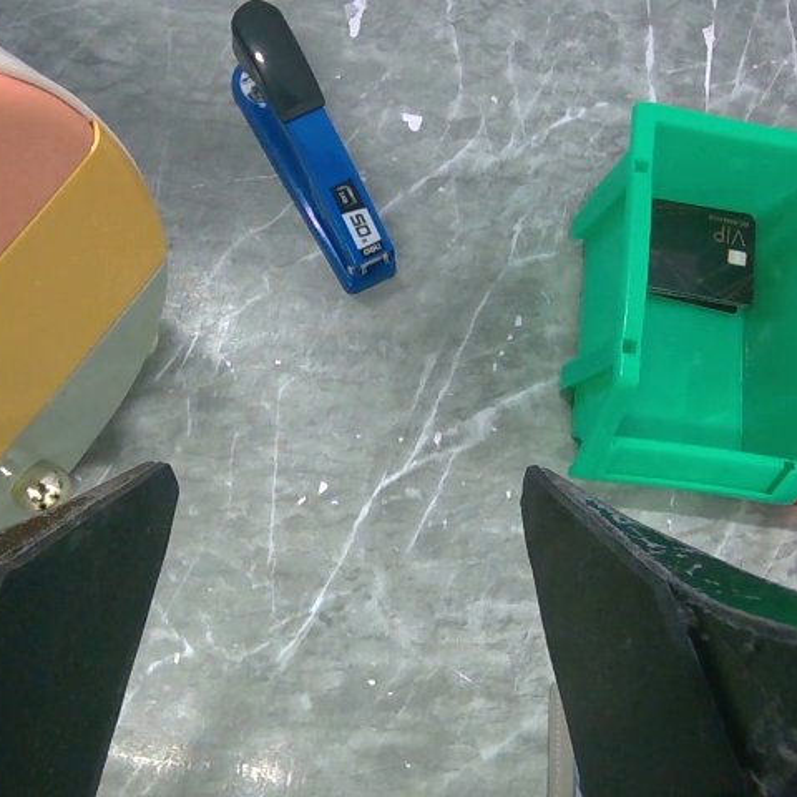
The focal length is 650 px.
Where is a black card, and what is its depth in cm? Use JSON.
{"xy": [703, 248], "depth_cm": 37.4}
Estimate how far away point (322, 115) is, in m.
0.33
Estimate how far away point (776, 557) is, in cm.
36.1
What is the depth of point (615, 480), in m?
0.33
